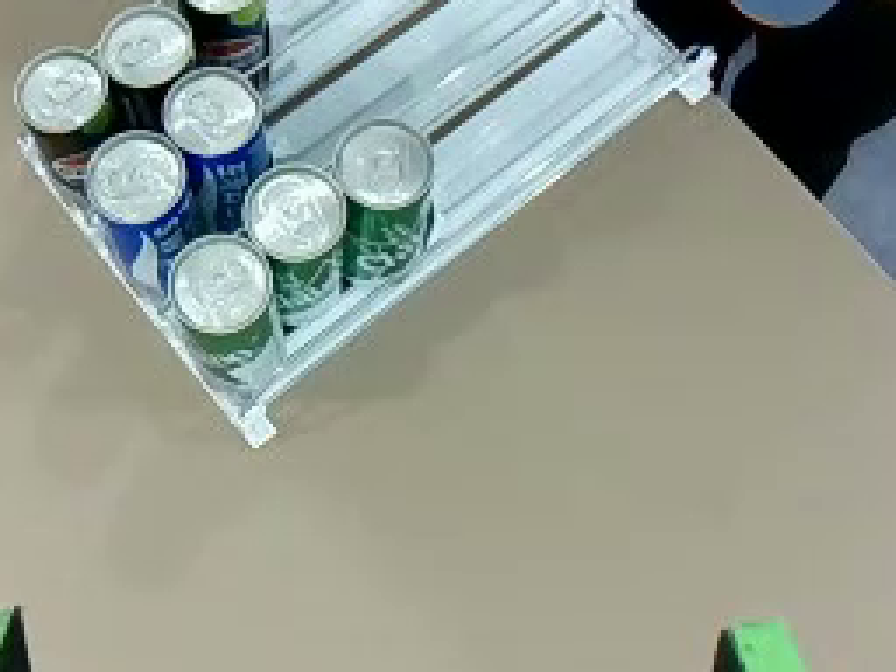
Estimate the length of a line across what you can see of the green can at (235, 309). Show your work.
True size ≈ 5.0 cm
Edge pixels: (173, 309), (274, 309)
Size in the image = 274 − 173 = 101 px
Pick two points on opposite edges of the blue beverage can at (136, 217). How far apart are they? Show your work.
True size ≈ 5.0 cm
Edge pixels: (105, 233), (189, 191)
Size in the image = √((189 − 105)² + (233 − 191)²) = 94 px
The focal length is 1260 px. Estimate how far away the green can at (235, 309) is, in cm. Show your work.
Distance from the camera = focal length × true size ÷ size in the image = 1260 × 5.0 ÷ 101 = 62.4 cm
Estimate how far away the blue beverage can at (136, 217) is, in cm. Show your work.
Distance from the camera = focal length × true size ÷ size in the image = 1260 × 5.0 ÷ 94 = 67.0 cm
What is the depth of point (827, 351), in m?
0.748
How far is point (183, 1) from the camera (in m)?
0.689
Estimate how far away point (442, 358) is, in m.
0.748
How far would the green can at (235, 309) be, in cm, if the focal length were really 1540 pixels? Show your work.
Distance from the camera = focal length × true size ÷ size in the image = 1540 × 5.0 ÷ 101 = 76.2 cm
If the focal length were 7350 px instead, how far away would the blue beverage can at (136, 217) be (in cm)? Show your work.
Distance from the camera = focal length × true size ÷ size in the image = 7350 × 5.0 ÷ 94 = 391.0 cm
